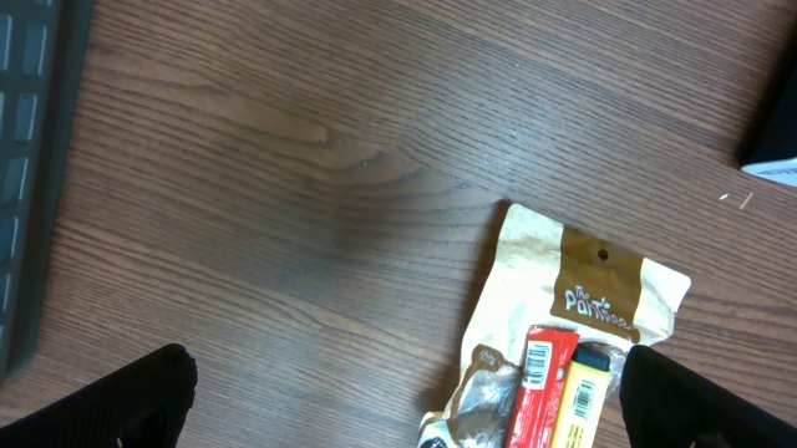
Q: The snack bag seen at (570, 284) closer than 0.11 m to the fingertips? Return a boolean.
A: False
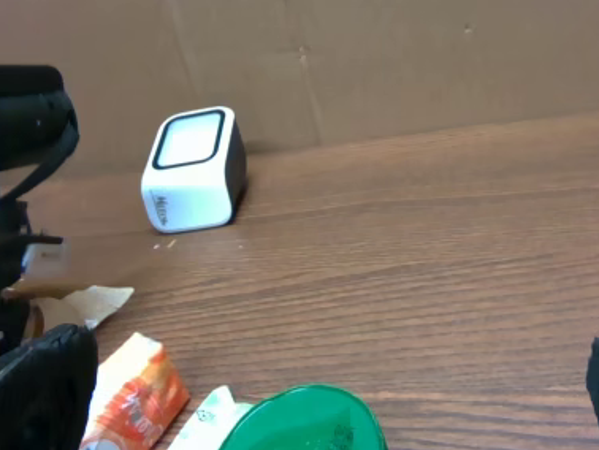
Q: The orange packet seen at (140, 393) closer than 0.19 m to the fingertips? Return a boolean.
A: False
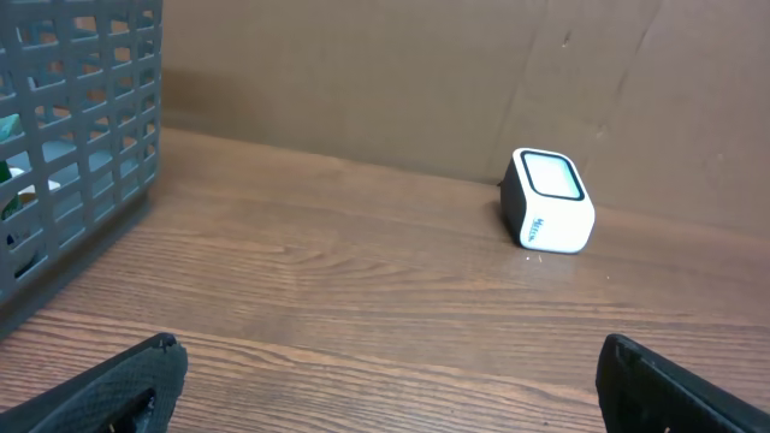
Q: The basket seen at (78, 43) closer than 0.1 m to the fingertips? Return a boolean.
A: False
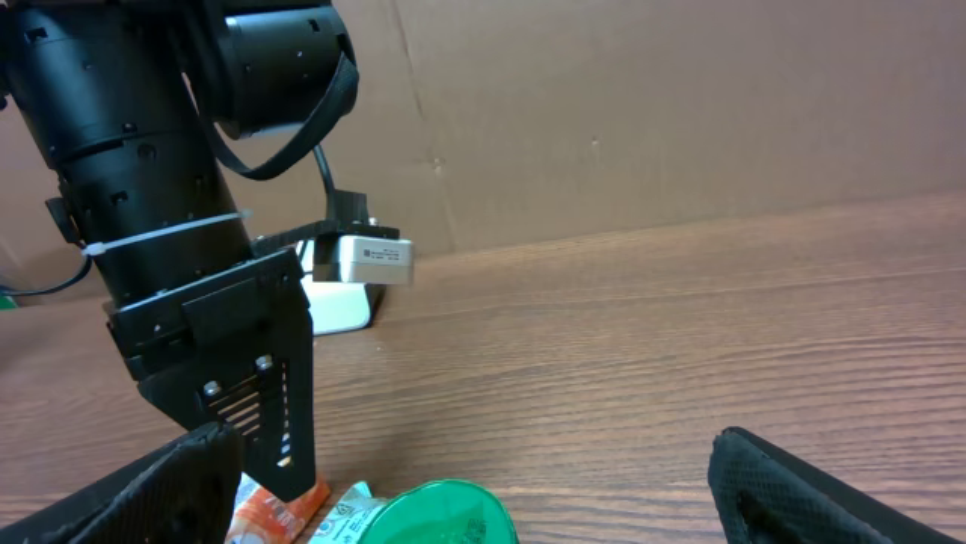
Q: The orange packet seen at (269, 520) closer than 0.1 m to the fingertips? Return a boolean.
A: False
